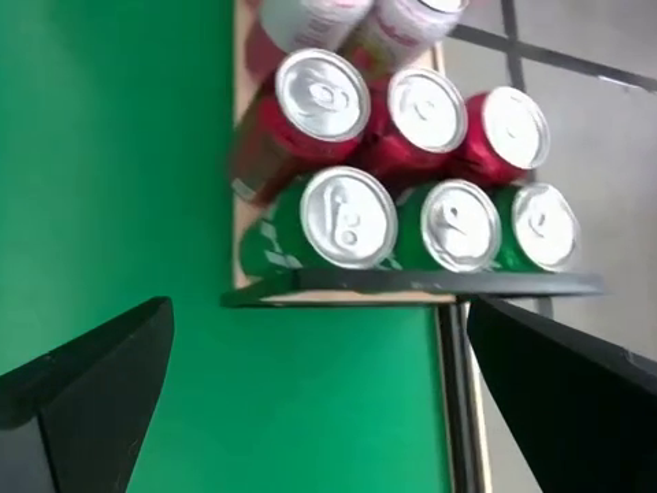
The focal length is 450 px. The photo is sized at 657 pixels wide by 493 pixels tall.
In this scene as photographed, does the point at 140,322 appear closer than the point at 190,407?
Yes

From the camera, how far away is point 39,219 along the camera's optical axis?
12.36 inches

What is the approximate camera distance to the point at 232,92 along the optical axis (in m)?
0.397

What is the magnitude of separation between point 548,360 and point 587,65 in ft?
7.717

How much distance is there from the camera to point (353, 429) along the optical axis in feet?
1.284

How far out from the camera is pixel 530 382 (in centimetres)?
9.0

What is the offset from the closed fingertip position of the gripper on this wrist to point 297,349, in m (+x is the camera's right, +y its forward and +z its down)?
(-0.028, 0.273, 0.071)

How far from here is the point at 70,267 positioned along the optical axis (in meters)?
0.318

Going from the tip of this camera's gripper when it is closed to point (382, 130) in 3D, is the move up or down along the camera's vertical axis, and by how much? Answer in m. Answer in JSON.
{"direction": "up", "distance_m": 0.085}

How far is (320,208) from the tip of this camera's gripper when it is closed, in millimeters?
123

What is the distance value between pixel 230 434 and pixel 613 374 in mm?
327

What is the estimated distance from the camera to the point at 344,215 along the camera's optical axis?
0.232m

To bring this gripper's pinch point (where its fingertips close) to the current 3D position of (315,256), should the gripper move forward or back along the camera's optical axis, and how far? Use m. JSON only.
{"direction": "forward", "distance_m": 0.116}

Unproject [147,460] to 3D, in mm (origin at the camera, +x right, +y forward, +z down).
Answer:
(-135, 319, 159)

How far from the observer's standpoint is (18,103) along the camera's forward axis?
321mm

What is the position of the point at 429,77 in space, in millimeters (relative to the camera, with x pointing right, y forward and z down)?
(60, 273, -102)

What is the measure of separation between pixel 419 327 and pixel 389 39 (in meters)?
0.259

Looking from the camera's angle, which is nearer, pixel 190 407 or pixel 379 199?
pixel 379 199

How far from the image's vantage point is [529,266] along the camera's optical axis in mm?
281

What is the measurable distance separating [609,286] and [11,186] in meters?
2.002

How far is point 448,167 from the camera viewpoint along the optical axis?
11.70 inches

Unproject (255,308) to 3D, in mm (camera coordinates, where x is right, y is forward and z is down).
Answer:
(-62, 373, 52)

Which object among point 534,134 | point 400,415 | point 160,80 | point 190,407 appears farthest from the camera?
point 400,415

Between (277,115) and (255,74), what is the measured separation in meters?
0.139

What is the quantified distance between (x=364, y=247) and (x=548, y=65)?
2036mm

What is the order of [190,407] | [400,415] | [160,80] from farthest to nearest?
[400,415], [160,80], [190,407]

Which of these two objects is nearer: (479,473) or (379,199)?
(379,199)
